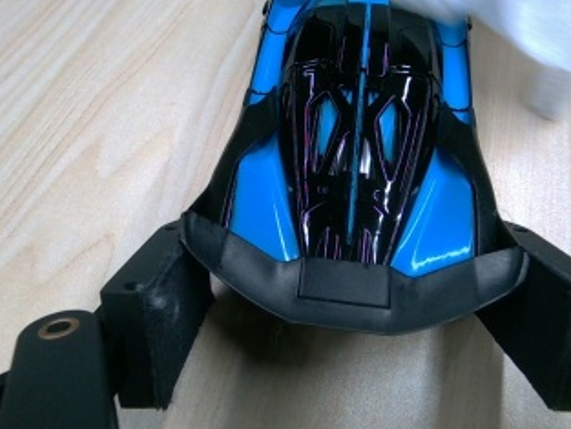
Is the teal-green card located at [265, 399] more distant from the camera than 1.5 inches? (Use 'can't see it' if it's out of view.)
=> can't see it
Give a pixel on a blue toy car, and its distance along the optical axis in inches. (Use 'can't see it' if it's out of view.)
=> [354, 152], 3.2 inches
